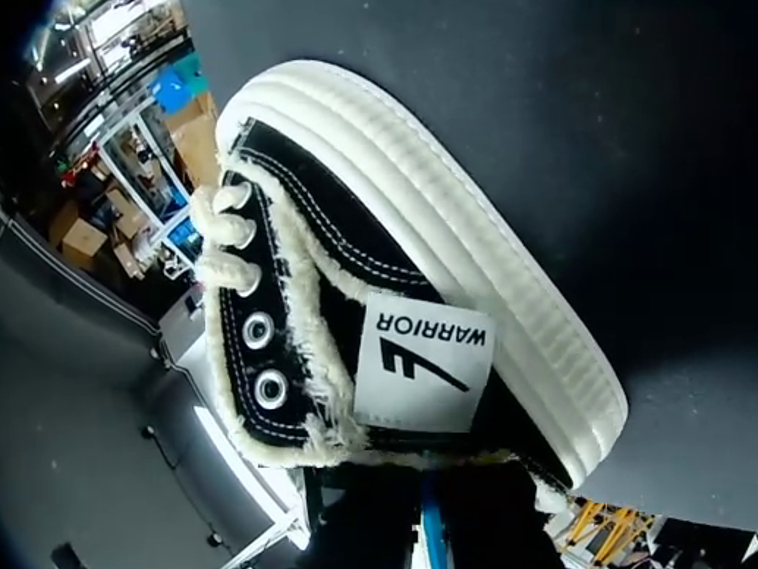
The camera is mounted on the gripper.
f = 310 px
Planning a pinch grasp on the white label: how wide is it? Tell me briefly. Width-wise, the white label comes in at 3.3 centimeters.
